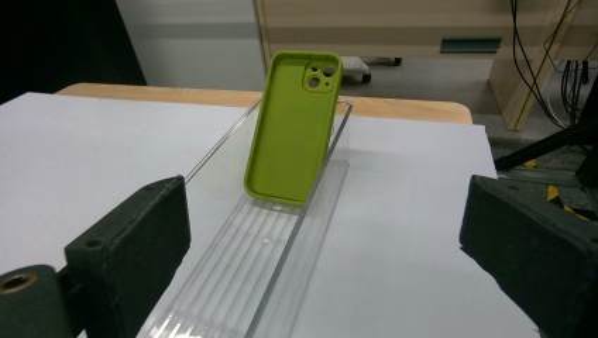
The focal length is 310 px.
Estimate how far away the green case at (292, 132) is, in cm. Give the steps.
Real span ~ 15.6 cm
Opposite edges: (276, 202), (311, 52)
Span in the image = sqrt((311 - 276)**2 + (202 - 52)**2) = 154 px
Depth = focal length * real span / span in the image = 310 * 15.6 / 154 = 31.4 cm
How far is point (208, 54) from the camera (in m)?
1.613
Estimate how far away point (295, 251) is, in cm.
18.1
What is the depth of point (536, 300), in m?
0.069
